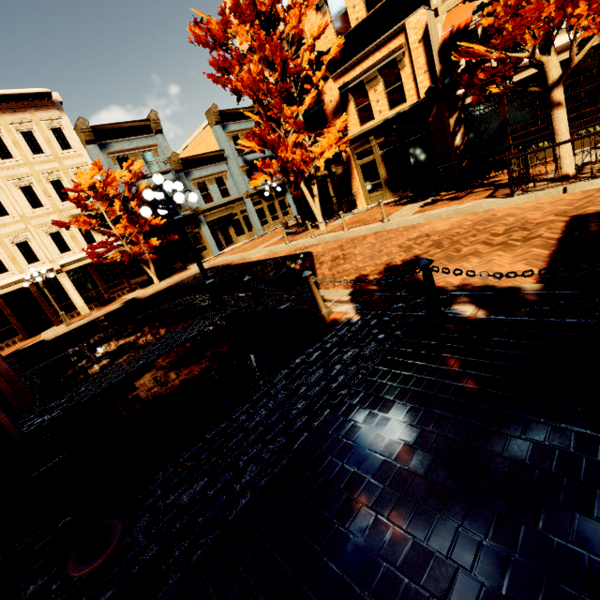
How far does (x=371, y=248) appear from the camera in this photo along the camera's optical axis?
9.07m

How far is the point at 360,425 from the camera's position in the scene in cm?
275

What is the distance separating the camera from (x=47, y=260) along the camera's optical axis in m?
19.3

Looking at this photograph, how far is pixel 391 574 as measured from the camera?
5.50 feet

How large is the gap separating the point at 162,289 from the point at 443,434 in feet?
63.0

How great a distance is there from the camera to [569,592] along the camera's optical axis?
1.39m

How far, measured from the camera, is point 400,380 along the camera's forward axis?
10.2 feet

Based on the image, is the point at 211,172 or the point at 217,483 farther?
the point at 211,172

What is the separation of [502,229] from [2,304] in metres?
25.0

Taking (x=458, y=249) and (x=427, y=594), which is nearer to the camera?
(x=427, y=594)

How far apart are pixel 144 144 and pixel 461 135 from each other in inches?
845

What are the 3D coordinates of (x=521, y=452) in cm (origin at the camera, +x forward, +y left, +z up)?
(203, -150, -103)

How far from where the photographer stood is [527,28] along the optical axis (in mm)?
6242

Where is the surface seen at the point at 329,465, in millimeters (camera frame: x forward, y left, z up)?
(2469, -243, -1362)

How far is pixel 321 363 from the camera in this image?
3.91 m

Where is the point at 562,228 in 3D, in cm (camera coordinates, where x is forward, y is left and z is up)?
(541, -475, 129)

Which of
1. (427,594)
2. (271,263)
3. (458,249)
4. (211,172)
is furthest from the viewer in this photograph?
(211,172)

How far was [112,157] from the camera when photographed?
21.2 metres

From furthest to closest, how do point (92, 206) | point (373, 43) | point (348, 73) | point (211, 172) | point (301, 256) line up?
point (211, 172)
point (92, 206)
point (348, 73)
point (373, 43)
point (301, 256)

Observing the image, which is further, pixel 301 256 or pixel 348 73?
pixel 348 73

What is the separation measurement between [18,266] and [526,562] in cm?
2507

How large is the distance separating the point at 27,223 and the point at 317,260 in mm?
19568

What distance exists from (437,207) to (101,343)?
12.4m
